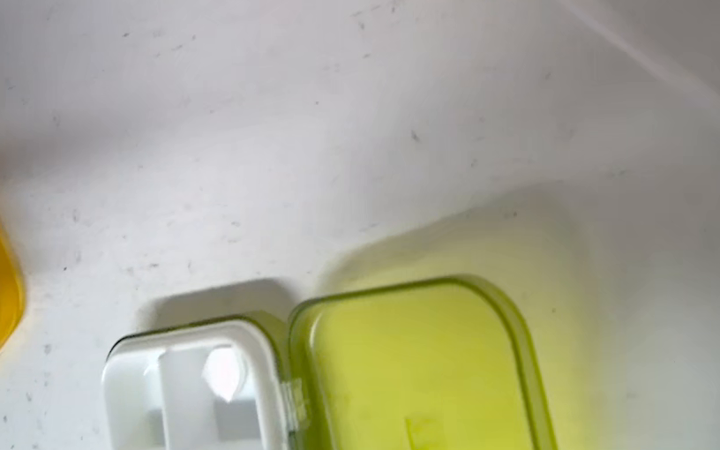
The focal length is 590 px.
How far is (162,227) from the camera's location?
196 millimetres

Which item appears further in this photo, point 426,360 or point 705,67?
point 426,360

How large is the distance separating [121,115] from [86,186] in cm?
2.9

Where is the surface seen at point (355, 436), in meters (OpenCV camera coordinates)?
(-0.001, 0.052, 0.158)

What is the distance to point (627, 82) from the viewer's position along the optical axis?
0.121 m

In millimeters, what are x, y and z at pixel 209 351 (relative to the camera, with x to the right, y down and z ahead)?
(-45, 36, 186)

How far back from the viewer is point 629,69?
121mm

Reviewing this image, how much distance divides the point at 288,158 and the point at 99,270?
0.090 metres

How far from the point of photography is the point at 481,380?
0.139m

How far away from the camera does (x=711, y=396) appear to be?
0.116 m

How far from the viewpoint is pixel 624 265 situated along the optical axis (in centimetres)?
12.4

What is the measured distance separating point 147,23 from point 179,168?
0.046 metres

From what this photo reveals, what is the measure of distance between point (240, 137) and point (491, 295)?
8.6 centimetres

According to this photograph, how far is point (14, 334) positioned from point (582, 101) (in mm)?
225

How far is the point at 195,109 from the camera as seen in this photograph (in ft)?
0.611

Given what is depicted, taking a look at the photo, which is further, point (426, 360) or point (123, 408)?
point (123, 408)

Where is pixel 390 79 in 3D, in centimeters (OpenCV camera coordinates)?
(0.8, -3.5, 15.0)

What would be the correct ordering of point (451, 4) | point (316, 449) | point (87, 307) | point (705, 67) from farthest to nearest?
point (87, 307)
point (316, 449)
point (451, 4)
point (705, 67)

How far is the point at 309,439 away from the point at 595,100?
4.30 inches

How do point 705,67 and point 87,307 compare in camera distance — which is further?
point 87,307

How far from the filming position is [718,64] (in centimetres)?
11.3

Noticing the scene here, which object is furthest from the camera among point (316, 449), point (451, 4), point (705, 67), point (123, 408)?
point (123, 408)

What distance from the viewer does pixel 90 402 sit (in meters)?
0.219
